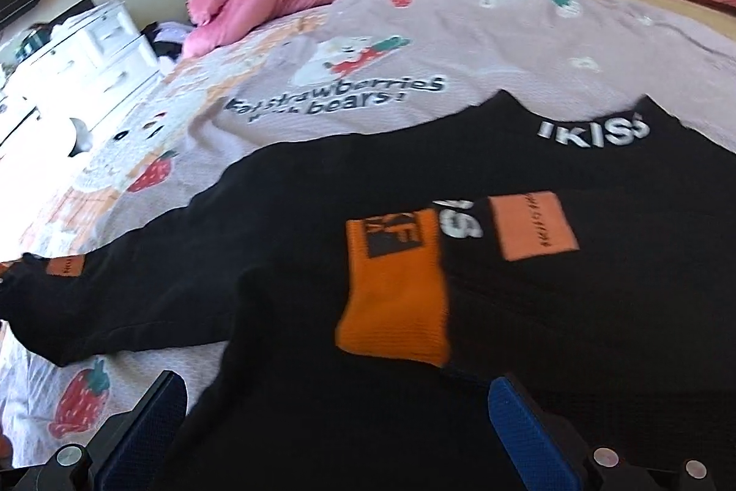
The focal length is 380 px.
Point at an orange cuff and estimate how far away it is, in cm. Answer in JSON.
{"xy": [396, 299], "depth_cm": 17.9}
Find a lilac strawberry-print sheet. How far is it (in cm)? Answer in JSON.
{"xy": [464, 54], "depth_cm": 32.8}
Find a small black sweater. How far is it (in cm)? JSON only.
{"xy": [317, 250], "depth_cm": 21.2}
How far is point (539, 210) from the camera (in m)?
0.190
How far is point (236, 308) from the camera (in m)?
0.191
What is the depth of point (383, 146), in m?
0.262
